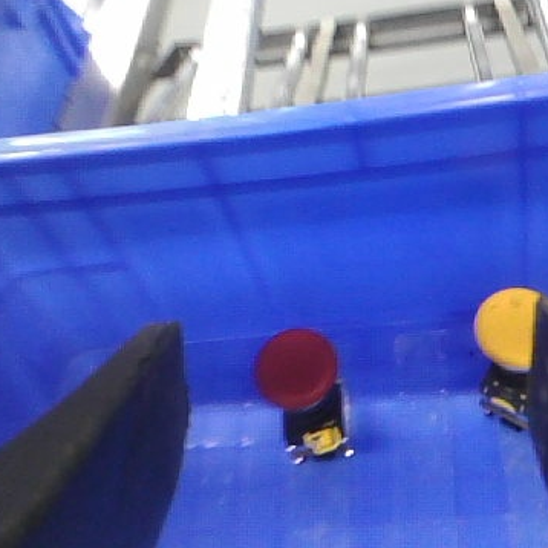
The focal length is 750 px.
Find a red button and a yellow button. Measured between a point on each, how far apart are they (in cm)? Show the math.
Red button: at (296, 366), depth ≈ 33.9 cm
Yellow button: at (507, 316), depth ≈ 33.4 cm
Difference across the image ≈ 9.7 cm
Depth difference = 33.9 − 33.4 = 0.5 cm
Total distance = √(difference across the image² + depth difference²) = √(9.7² + 0.5²) = 9.7 cm
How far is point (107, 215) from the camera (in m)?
0.362
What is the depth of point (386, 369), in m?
0.412
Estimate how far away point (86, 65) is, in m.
0.642
